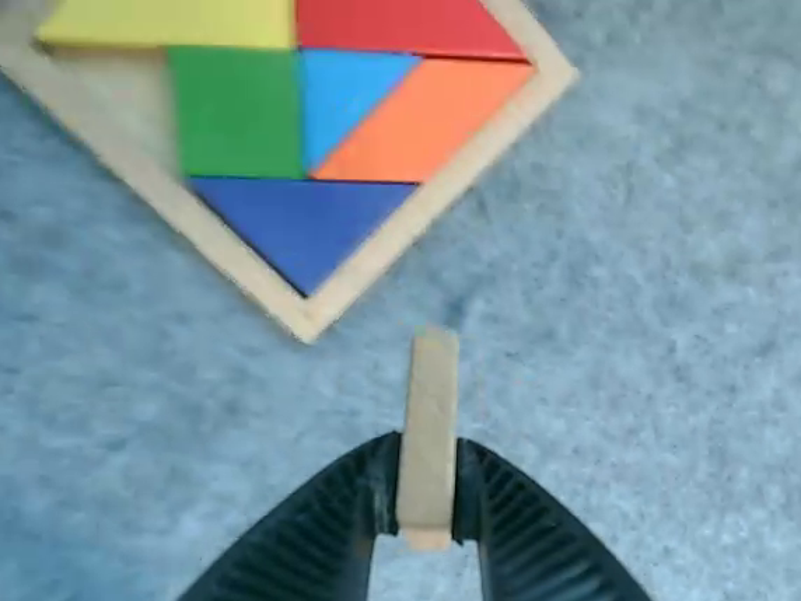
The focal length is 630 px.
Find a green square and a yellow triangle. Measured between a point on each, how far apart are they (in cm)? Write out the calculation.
Green square: at (234, 94), depth ≈ 18.2 cm
Yellow triangle: at (256, 24), depth ≈ 17.9 cm
Offset across the image ≈ 2.0 cm
Depth offset = 18.2 − 17.9 = 0.3 cm
Distance = √(offset across the image² + depth offset²) = √(2.0² + 0.3²) = 2.0 cm
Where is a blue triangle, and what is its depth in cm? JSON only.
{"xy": [343, 84], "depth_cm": 18.5}
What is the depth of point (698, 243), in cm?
21.9
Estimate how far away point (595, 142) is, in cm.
20.8
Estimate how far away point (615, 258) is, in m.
0.22
